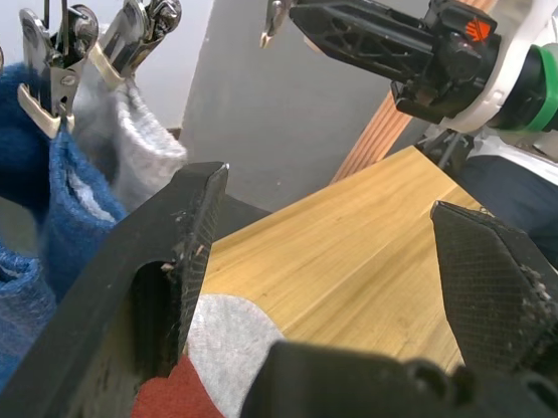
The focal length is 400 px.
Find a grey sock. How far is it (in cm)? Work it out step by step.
Pixel: (231, 335)
Edges: (203, 383), (249, 302)
Size in the image = √((249 - 203)² + (383 - 302)²) = 93 px
Physical size ≈ 8.3 cm
Distance = focal length · physical size / size in the image = 400 · 8.3 / 93 = 35.7 cm
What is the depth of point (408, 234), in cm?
51.2
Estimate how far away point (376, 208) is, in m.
0.540
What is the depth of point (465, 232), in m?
0.088
